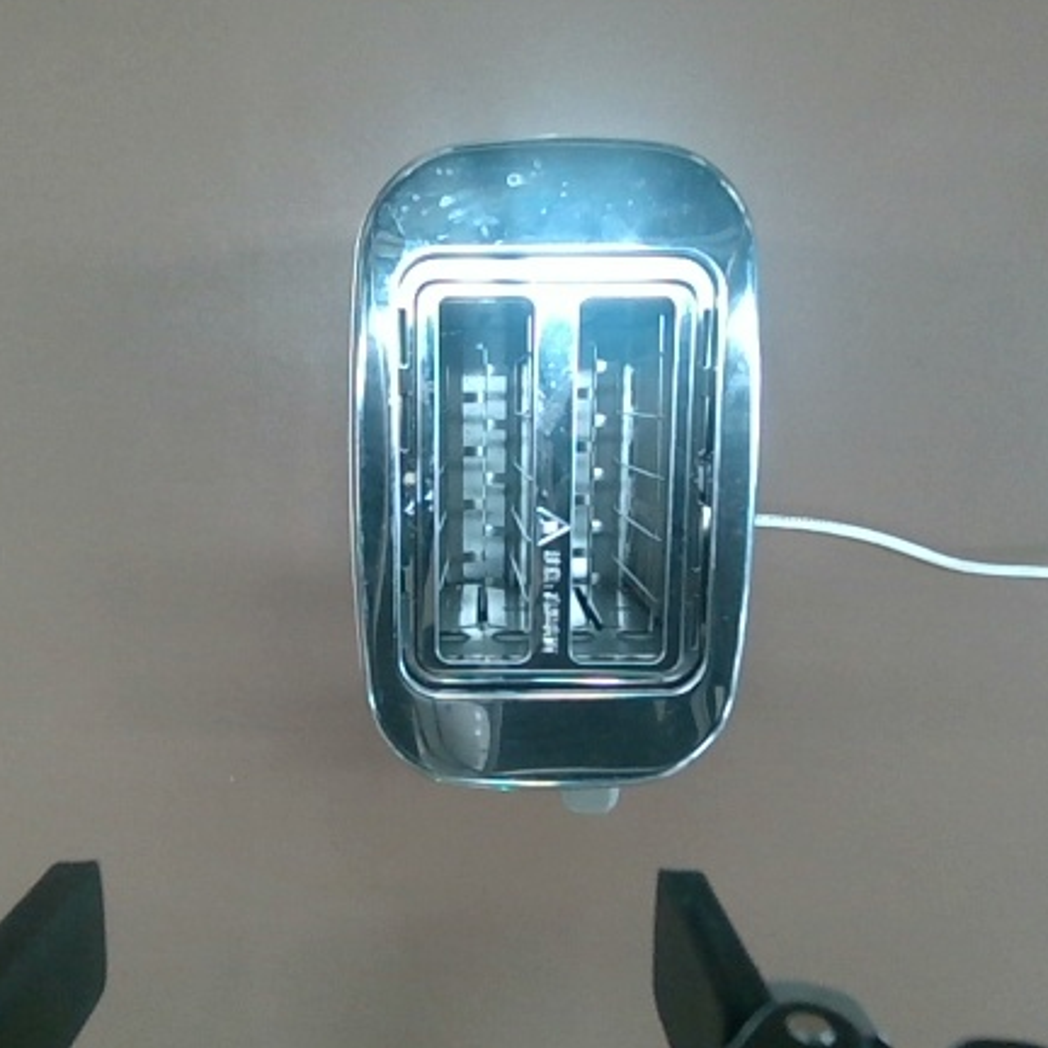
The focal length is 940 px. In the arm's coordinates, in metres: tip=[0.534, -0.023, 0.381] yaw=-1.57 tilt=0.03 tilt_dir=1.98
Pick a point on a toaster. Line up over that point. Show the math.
Toaster: pixel (551, 547)
Where the gripper would land: (433, 633)
Gap right in the picture ≈ 0.047 m
Gap up in the picture ≈ 0.033 m
Picture right, in the arm's axes = (cos(yaw), sin(yaw)) = (cos(-1.57), sin(-1.57)) = (0.001, -1.000)
Picture up, in the arm's axes = (-sin(yaw), cos(yaw)) = (1.000, 0.001)
Move = gap right * picture right + gap up * picture up = 0.047 * (0.001, -1.000) + 0.033 * (1.000, 0.001) = (0.033, -0.047) m
New position = tip + move = (0.534, -0.023) + (0.033, -0.047) = (0.567, -0.070) m
Length of the move = sqrt(0.033^2 + (-0.047)^2) = 0.057 m
Lined up before the move (within 0.02 m)? 0.057 >= 0.02, so no
